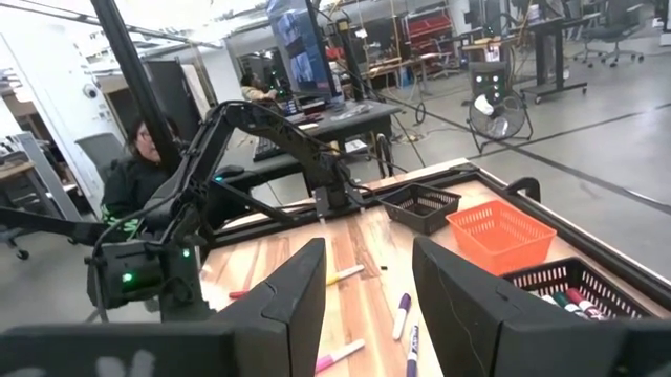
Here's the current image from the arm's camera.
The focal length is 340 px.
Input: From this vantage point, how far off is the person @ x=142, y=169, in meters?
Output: 1.438 meters
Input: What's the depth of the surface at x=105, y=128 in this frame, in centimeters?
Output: 372.4 centimeters
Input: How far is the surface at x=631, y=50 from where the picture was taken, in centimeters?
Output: 438.0 centimeters
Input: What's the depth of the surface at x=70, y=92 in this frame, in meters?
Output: 3.493 meters
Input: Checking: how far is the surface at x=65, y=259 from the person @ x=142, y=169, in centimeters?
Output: 283.5 centimeters
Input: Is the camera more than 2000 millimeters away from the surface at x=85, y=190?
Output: yes
